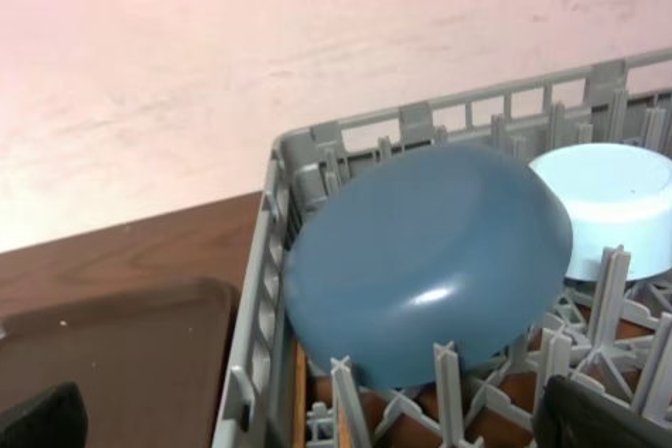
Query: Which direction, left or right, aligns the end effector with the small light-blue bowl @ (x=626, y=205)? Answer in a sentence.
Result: Relative to the end effector, the small light-blue bowl @ (x=626, y=205) falls on the right.
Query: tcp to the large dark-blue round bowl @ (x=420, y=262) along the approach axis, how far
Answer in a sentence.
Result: In the gripper's forward direction, the gap from the tips to the large dark-blue round bowl @ (x=420, y=262) measures 15.7 cm.
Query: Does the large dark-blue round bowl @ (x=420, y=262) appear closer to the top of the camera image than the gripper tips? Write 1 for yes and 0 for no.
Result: 1.
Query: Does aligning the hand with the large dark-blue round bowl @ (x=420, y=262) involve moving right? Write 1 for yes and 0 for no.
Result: 1
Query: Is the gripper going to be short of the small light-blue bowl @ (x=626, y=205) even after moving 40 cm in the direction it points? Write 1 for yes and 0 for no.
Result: 0
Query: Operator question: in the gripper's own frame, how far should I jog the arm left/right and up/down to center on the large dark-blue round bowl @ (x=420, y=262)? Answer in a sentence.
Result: In the gripper's frame, pointing the fingers straight at the large dark-blue round bowl @ (x=420, y=262) calls for a shift of 6.4 cm to the right and 3.9 cm down.
